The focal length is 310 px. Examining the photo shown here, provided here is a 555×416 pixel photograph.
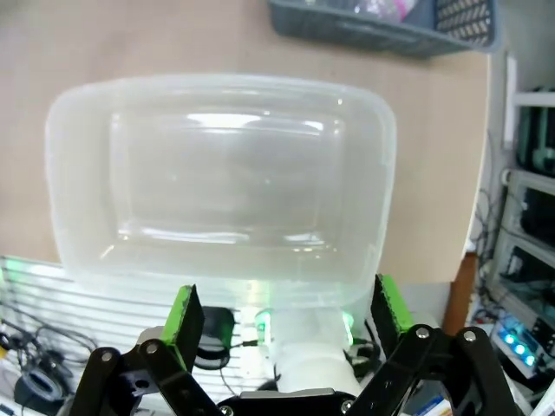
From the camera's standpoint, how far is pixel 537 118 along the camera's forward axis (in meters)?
1.030

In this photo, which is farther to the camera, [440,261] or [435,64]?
[440,261]

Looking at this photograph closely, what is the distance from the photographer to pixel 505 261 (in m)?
1.217

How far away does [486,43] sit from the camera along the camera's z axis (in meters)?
0.216

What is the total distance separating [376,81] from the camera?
0.333 metres

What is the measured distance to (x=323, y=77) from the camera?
331 mm

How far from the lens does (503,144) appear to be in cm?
117.8

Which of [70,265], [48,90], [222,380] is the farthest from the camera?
[222,380]

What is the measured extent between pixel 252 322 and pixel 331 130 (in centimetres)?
37.9

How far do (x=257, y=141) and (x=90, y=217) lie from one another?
0.214 m

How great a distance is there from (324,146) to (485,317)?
5.732ft

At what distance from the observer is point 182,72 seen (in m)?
0.323

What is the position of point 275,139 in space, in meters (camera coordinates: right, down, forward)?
(-0.003, -0.084, 0.349)

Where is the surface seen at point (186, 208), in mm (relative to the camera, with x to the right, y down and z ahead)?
(-110, -7, 366)

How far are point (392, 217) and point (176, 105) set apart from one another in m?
0.293

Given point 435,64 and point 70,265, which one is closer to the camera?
point 70,265

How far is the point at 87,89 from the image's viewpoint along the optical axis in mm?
237

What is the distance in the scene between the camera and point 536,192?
3.568 ft

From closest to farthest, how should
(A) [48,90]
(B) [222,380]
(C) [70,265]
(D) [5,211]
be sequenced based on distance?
(C) [70,265], (A) [48,90], (D) [5,211], (B) [222,380]

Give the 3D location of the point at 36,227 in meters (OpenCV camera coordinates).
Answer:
(-0.352, 0.019, 0.365)

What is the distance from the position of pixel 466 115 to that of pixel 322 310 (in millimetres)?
371

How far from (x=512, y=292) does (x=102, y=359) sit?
1.593 m
